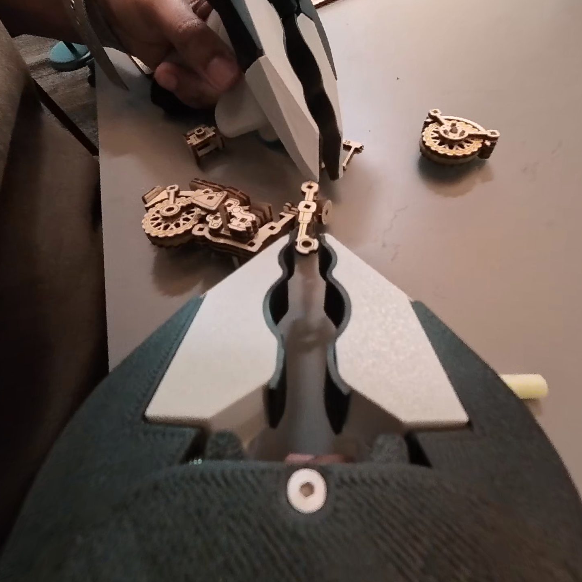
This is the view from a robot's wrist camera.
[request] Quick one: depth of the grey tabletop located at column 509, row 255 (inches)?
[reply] Approximately 6.5 inches.
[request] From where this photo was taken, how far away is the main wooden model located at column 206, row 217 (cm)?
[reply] Approximately 17.3 centimetres.
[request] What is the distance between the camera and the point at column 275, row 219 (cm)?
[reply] Approximately 19.6 centimetres.
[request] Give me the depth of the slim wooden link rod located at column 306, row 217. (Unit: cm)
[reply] Approximately 15.6 centimetres.
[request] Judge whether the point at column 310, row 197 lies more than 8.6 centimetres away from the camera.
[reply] Yes.
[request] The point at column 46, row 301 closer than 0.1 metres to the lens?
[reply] No.
